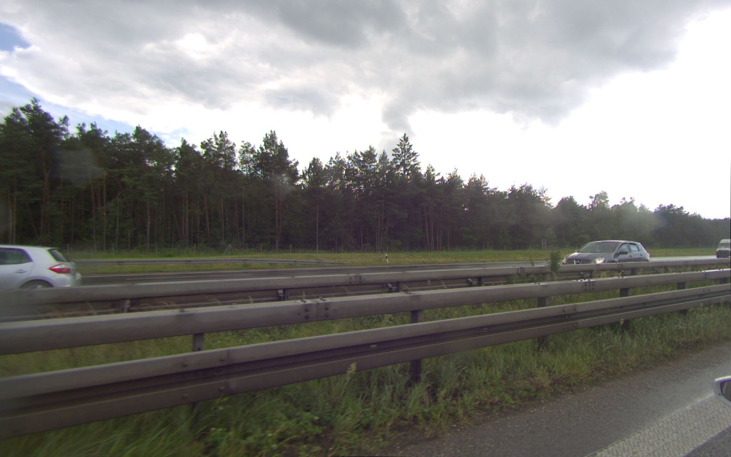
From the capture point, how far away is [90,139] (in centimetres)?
4071

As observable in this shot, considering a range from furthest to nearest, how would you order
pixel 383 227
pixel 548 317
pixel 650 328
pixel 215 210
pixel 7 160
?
pixel 383 227
pixel 215 210
pixel 7 160
pixel 650 328
pixel 548 317

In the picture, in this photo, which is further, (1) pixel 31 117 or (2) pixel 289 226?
(2) pixel 289 226

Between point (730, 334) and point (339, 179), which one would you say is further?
point (339, 179)

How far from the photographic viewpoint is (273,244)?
163ft

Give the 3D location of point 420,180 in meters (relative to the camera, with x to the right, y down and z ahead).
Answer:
(8.09, -7.59, 58.52)

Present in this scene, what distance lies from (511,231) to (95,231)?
7133cm

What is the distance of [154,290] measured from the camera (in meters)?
4.85

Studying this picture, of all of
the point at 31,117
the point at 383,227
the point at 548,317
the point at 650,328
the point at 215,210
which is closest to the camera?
the point at 548,317

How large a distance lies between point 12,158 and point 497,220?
63738 mm

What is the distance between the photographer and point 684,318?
5.71 meters

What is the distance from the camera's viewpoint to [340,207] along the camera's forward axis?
171ft

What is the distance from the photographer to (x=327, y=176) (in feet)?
187

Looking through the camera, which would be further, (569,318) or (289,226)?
(289,226)

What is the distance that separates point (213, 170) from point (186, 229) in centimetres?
1081

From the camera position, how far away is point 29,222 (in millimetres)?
42071

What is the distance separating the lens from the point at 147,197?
3815 cm

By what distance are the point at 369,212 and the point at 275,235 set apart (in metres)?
17.7

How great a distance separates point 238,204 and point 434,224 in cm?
3227

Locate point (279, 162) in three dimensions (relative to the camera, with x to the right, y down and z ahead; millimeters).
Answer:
(-11130, -8287, 46921)

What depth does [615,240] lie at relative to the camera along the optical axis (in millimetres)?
15211

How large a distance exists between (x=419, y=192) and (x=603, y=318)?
2182 inches

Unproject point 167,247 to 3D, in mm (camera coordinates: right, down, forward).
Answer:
(-21529, 1679, 40265)
